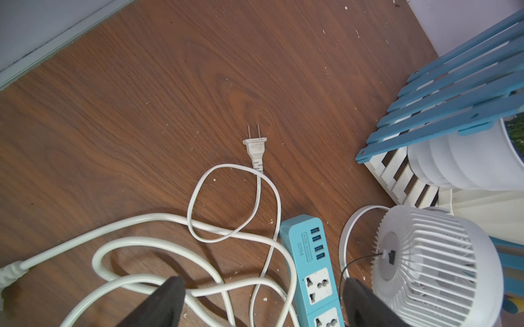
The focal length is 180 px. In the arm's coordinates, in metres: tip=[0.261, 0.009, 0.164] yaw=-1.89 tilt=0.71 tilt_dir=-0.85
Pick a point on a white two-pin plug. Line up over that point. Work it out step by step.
White two-pin plug: pixel (255, 148)
Going straight down, the gripper lands at: (216, 229)
Offset right in the image ~ 0.044 m
Offset up in the image ~ 0.093 m
Image right, in the arm's axes = (cos(yaw), sin(yaw)) = (cos(-1.89), sin(-1.89)) = (-0.314, -0.949)
Image up, in the arm's axes = (-sin(yaw), cos(yaw)) = (0.949, -0.314)
Move = offset right * image right + offset up * image up = 0.044 * (-0.314, -0.949) + 0.093 * (0.949, -0.314) = (0.074, -0.071) m
New position = tip + move = (0.261, 0.009) + (0.074, -0.071) = (0.335, -0.062) m
Distance to move = sqrt(0.074**2 + (-0.071)**2) = 0.103 m
Lined up before the move (within 0.02 m)? 0.103 >= 0.02, so no
